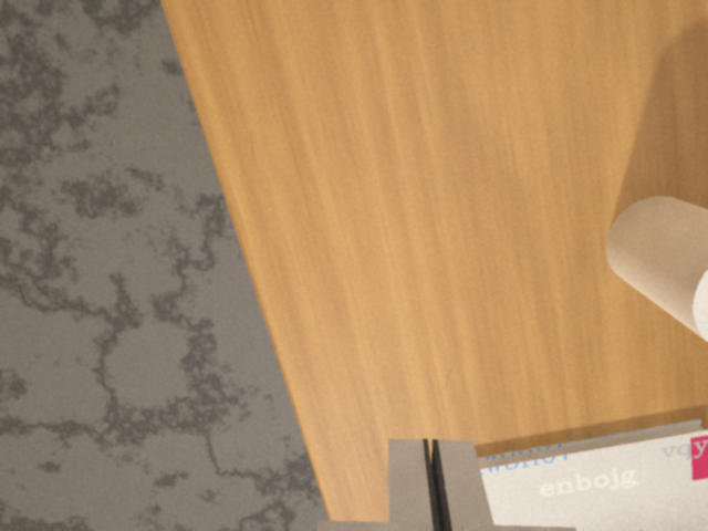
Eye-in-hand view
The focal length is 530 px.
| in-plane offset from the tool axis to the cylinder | 3.7in right, then 0.4in up |
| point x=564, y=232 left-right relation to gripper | Right |
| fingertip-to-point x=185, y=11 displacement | 3.6in left, then 3.8in up, then 5.7in forward |
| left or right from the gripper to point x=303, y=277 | Left |
